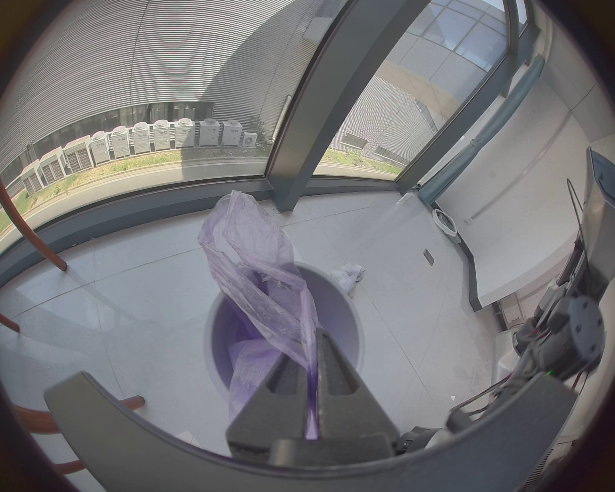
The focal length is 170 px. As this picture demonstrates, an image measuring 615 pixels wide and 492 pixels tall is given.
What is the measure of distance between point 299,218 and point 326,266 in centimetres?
22.4

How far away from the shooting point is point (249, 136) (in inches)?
18.19

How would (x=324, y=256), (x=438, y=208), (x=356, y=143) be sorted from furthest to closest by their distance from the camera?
1. (x=438, y=208)
2. (x=356, y=143)
3. (x=324, y=256)

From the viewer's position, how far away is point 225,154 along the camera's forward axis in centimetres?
47.0

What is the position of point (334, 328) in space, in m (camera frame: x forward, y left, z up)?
(0.277, -0.048, -0.146)

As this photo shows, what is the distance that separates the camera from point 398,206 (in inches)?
51.91

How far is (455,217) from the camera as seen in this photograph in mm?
1951

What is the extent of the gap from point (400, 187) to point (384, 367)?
1.653 m

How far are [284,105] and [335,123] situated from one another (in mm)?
184

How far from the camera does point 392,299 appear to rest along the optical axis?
2.201 feet

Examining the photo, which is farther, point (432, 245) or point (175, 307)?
point (432, 245)

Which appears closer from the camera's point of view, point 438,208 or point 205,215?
point 205,215

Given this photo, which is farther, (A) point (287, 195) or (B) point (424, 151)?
(B) point (424, 151)

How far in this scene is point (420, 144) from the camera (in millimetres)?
1131

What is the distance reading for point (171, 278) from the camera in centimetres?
35.3

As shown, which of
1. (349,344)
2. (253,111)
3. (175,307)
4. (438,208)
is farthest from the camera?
(438,208)

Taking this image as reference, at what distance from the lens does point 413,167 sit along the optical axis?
137.7 cm

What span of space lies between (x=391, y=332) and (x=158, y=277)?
79.2 cm

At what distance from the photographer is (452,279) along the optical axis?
1144 mm

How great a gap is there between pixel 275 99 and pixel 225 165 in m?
0.269

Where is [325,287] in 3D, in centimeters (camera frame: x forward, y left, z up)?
(28.0, -3.0, -7.0)

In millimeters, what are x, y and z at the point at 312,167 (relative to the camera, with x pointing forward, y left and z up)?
(509, -14, 257)

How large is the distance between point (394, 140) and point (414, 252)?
765mm
